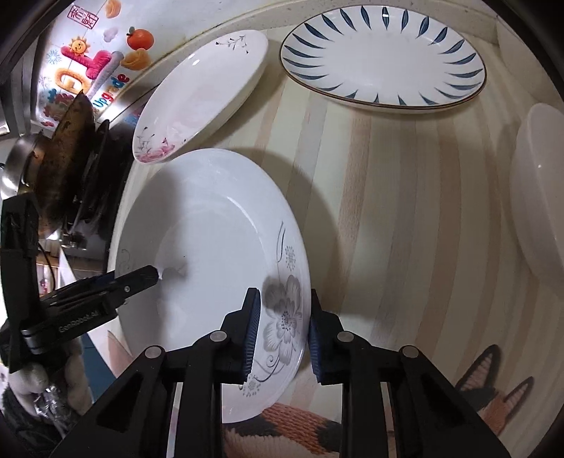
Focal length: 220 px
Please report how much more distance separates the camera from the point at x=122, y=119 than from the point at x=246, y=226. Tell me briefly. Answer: Around 21.5 cm deeper.
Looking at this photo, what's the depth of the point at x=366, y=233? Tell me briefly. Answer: Approximately 11.7 cm.
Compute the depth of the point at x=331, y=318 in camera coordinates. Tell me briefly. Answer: Roughly 8.9 cm from the viewpoint.
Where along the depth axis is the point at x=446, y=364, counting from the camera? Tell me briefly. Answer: The point at x=446, y=364 sits about 8.2 cm away.
